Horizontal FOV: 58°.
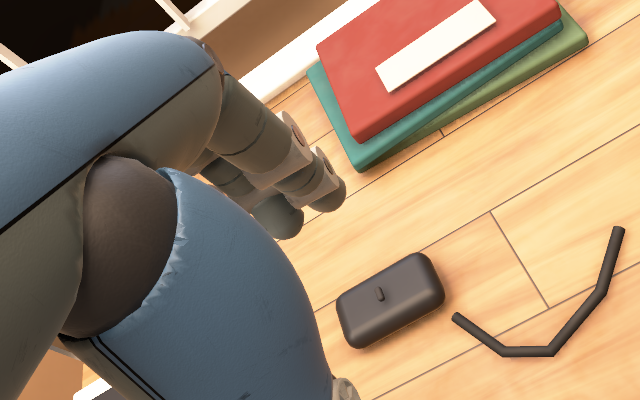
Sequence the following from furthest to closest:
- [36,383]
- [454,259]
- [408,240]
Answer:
[36,383] > [408,240] > [454,259]

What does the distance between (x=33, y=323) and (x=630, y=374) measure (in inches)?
21.85

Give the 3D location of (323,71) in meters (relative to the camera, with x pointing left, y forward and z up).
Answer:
(-0.006, 0.927, 0.205)

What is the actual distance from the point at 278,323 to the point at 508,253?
1.837 feet

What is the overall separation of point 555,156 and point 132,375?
64.2 centimetres

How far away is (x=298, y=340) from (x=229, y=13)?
3.801 ft

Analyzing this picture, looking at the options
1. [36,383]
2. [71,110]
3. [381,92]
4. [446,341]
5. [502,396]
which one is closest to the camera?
[71,110]

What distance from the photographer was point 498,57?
29.02 inches

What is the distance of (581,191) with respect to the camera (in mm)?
634

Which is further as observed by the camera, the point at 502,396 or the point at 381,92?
the point at 381,92

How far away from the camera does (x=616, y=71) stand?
68.7cm

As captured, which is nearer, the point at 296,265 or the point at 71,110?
the point at 71,110

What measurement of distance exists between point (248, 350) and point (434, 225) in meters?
0.61

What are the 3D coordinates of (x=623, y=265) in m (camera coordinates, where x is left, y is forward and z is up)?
(-0.298, 0.571, -0.064)

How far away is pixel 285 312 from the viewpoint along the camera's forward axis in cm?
13.0

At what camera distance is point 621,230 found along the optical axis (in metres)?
0.58

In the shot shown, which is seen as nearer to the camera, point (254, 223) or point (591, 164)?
point (254, 223)

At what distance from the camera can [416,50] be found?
77.9 cm

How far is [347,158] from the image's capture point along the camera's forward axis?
0.86m

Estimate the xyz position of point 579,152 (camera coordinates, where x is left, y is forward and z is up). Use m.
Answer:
(-0.294, 0.659, 0.054)

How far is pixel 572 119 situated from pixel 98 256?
2.229ft

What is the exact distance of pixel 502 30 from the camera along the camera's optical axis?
722 millimetres

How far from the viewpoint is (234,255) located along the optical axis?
0.12 m
